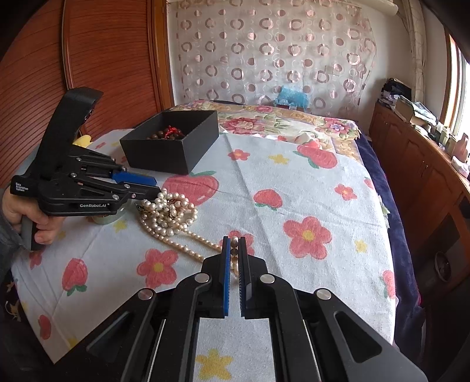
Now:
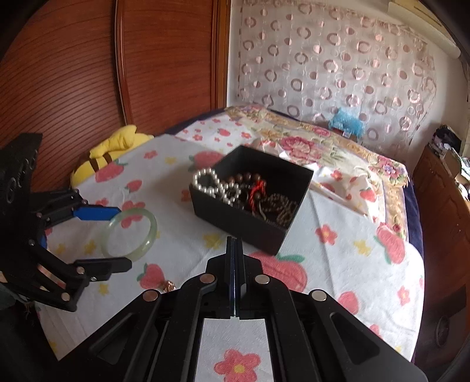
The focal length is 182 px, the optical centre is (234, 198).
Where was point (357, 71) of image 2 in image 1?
[292, 48]
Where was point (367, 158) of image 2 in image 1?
[313, 122]
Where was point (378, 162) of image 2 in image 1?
[325, 123]
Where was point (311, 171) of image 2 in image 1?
[214, 111]
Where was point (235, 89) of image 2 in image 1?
[180, 90]
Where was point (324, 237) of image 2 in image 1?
[236, 157]
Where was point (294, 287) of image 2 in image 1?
[206, 191]
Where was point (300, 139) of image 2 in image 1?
[243, 119]
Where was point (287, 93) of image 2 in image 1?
[229, 83]
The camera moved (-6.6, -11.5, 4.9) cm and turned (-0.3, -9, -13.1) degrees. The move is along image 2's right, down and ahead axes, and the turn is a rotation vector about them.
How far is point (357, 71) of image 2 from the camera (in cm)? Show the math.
Match in image 1: (292, 48)
Lens distortion: too large to triangulate
Depth by eye ≈ 113.0 cm
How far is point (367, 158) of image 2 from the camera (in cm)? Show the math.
Match in image 1: (313, 122)
Lens distortion: too large to triangulate
Depth by eye ≈ 94.2 cm
